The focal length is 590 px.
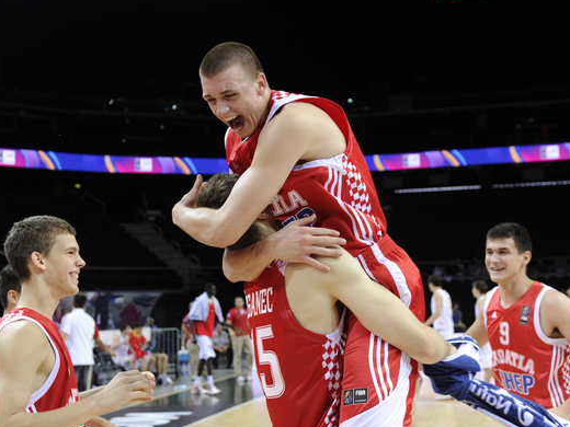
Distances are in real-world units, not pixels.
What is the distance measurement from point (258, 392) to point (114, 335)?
10.6ft

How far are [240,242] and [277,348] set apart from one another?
1.50 ft

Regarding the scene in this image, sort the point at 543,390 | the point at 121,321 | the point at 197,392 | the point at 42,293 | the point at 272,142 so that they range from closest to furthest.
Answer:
1. the point at 272,142
2. the point at 42,293
3. the point at 543,390
4. the point at 197,392
5. the point at 121,321

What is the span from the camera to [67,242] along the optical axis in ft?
8.43

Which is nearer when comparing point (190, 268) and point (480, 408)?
point (480, 408)

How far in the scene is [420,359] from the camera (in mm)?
2034

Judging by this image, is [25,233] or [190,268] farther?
[190,268]

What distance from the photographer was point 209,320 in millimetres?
10860

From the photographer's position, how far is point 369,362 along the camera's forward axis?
6.59 ft

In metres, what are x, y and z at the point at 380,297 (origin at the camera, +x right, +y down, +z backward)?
(0.33, 0.29, -2.01)

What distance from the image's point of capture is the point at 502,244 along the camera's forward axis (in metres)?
3.49

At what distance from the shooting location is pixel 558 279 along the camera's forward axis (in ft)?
56.6

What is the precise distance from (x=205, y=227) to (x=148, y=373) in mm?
606

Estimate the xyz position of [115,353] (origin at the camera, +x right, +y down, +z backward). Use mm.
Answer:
(-3081, 2542, -10702)

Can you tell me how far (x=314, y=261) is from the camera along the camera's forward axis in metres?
2.04

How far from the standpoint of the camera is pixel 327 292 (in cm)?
208

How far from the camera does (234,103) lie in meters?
2.25

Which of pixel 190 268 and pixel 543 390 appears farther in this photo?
pixel 190 268

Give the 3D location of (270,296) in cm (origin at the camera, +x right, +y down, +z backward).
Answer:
(-6, 31, -221)

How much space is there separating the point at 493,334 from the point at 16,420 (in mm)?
2610

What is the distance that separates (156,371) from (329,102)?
10865mm

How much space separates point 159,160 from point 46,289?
58.5 feet

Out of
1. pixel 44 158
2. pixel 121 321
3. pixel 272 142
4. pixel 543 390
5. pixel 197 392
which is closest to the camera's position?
pixel 272 142
